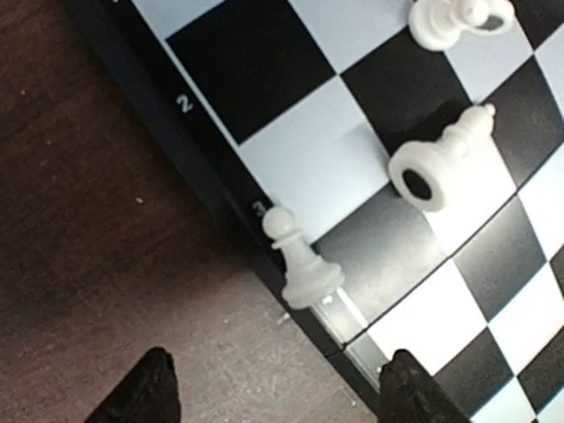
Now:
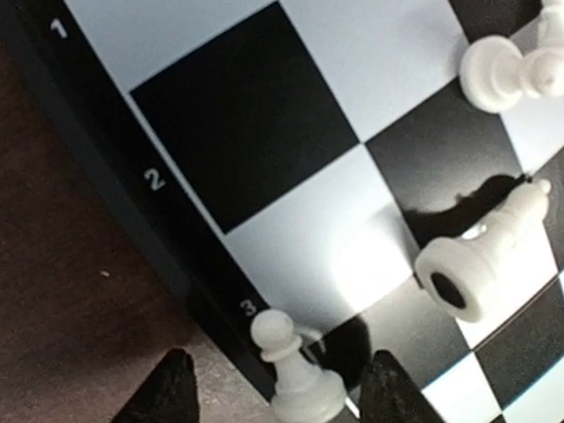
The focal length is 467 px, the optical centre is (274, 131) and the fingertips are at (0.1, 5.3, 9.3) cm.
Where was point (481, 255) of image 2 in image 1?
[440, 152]
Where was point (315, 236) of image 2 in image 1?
[308, 148]
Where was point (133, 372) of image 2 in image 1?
[162, 294]
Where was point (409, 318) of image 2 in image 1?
[390, 221]
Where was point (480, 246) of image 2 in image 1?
[439, 146]
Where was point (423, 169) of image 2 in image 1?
[388, 96]
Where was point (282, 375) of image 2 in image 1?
[290, 260]
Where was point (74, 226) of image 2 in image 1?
[114, 160]
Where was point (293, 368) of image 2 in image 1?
[297, 252]
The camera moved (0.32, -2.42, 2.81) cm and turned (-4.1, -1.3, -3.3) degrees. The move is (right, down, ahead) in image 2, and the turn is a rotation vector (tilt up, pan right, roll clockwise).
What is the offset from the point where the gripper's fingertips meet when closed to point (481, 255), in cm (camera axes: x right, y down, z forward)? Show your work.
Same point in image 1: (440, 152)
Lens distortion: too large to triangulate
Depth by eye: about 8.1 cm
Right of the camera: about 3.9 cm
Down from the camera: about 2.4 cm
Offset = (right, down, depth) - fingertips = (3.9, 2.4, 8.1) - (0.1, 5.3, 9.3) = (3.8, -2.9, -1.2) cm
Between the fingers? no
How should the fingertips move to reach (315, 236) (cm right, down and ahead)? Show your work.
Same point in image 1: (308, 148)
Lens distortion: small
Corrected for the turn = (308, 148) rotated by (4.1, 1.3, 3.3) degrees = (319, 117)
Disparity in y = 117 - 236 = -119 px
Pixels from centre = 117 - 131 = -14 px
Depth = (focal length * move down - pixels from centre * move ahead) / disparity = (467 * (-2.42) - (-14) * 2.81) / (-119) = (-1130.14 - (-39.34)) / (-119) = -1090.8 / (-119) = 9.2 cm
Right of the camera = (x - centre x) * depth / focal length = (315 - 274) * 9.2 / 467 = 0.8 cm
Down from the camera = (y - centre y) * depth / focal length = (236 - 131) * 9.2 / 467 = 2.1 cm
Offset = (right, down, depth) - fingertips = (0.8, 2.1, 9.2) - (0.1, 5.3, 9.3) = (0.7, -3.2, -0.1) cm
Between the fingers? no
